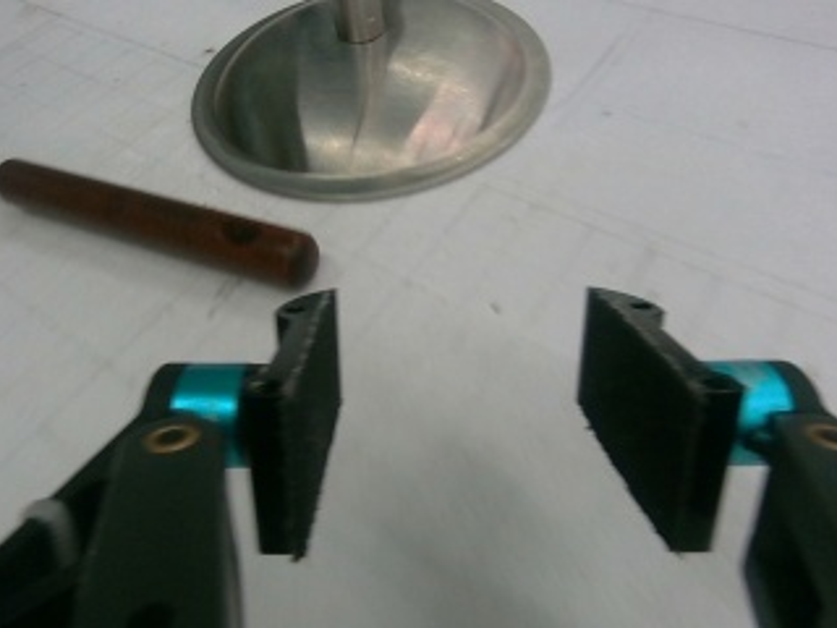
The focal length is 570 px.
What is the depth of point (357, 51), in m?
0.224
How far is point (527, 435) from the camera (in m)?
0.143
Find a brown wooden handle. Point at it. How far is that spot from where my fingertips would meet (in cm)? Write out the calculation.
Where the fingertips would meet: at (447, 346), depth ≈ 11.2 cm
Brown wooden handle: at (270, 252), depth ≈ 16.8 cm
Forward = object depth - fingertip depth = 16.8 - 11.2 = 5.6 cm
Right of the fingertips ≈ -4.8 cm
Down from the fingertips ≈ -2.4 cm
Distance = sqrt(forward^2 + right^2 + down^2) = sqrt(5.6^2 + (-4.8)^2 + (-2.4)^2) = 7.8 cm
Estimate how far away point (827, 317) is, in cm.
15.3
